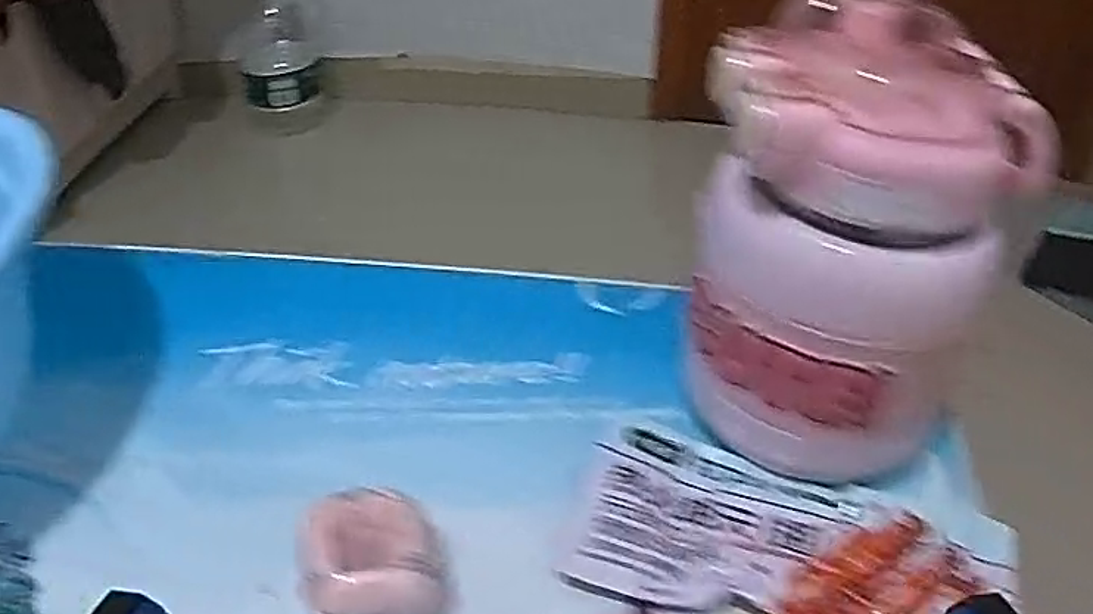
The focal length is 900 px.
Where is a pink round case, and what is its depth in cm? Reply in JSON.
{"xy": [374, 552], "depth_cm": 25.4}
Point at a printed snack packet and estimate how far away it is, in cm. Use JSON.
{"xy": [757, 536], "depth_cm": 28.8}
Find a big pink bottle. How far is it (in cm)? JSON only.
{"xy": [846, 281], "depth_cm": 25.6}
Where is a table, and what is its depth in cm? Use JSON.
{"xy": [287, 413], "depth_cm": 33.6}
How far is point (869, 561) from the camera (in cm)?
27.5
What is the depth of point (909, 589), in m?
0.26
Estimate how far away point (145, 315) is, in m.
0.38
